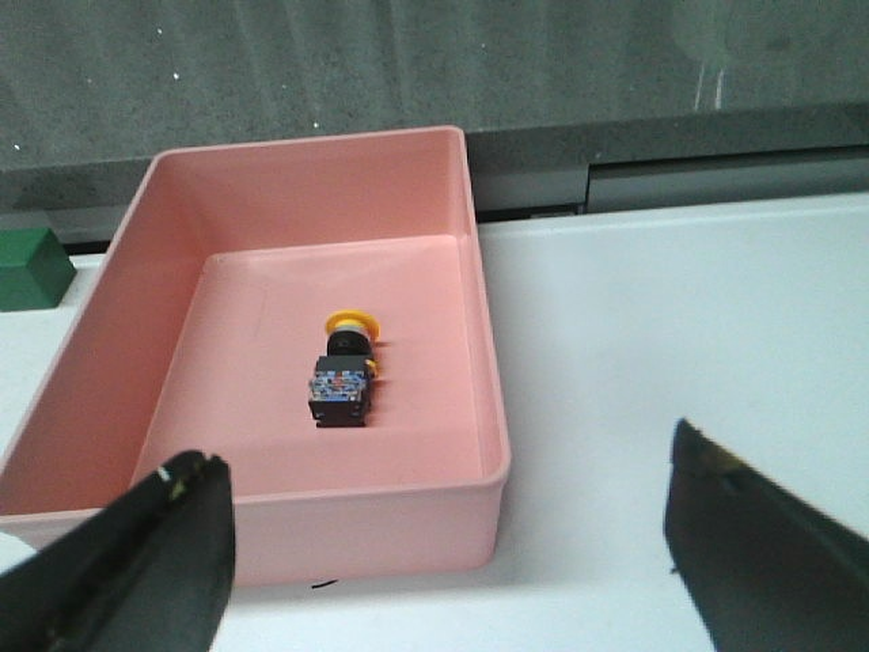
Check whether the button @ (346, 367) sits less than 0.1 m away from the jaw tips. nope
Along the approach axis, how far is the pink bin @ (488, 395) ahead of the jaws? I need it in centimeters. 22.0 cm
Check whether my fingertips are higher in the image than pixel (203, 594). yep
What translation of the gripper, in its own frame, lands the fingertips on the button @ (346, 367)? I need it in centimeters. 6.0 cm to the left, then 12.0 cm down, then 30.2 cm forward
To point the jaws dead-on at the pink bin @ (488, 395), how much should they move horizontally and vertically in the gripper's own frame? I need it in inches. 1.0 in to the right, then 3.8 in down
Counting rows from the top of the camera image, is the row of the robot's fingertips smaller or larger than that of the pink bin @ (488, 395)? larger
